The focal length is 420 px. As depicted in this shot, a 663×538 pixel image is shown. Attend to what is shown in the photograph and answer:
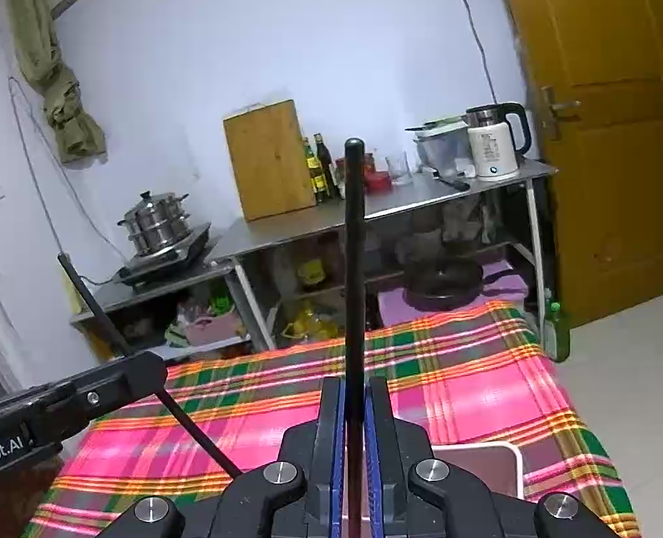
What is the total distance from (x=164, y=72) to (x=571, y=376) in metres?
2.010

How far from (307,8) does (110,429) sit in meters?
1.578

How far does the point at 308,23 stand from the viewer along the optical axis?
4.764 ft

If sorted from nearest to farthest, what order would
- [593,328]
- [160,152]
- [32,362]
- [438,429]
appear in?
[438,429], [32,362], [593,328], [160,152]

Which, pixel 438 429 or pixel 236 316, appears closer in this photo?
pixel 438 429

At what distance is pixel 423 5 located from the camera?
1.397m

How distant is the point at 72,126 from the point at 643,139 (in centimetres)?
234.4

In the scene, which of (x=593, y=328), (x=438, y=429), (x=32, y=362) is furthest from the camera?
(x=593, y=328)

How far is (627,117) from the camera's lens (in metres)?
1.183

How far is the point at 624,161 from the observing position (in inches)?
49.12

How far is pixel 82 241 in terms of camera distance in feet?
5.000

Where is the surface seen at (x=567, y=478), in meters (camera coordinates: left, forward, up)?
(-0.216, 0.300, -0.191)

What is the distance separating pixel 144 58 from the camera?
1490 mm

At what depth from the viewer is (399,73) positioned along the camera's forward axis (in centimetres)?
150.8

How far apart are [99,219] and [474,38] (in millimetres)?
1792

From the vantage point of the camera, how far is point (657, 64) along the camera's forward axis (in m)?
1.095

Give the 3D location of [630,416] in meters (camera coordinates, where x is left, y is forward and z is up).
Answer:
(-0.962, 1.023, -0.469)

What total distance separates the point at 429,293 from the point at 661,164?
1.123 meters

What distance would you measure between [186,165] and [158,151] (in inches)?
5.87

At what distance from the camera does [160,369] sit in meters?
0.170

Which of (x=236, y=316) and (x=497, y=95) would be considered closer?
(x=236, y=316)

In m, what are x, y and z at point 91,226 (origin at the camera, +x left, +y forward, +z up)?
(1.053, 1.598, 0.194)

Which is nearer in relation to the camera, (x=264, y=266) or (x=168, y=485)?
(x=168, y=485)
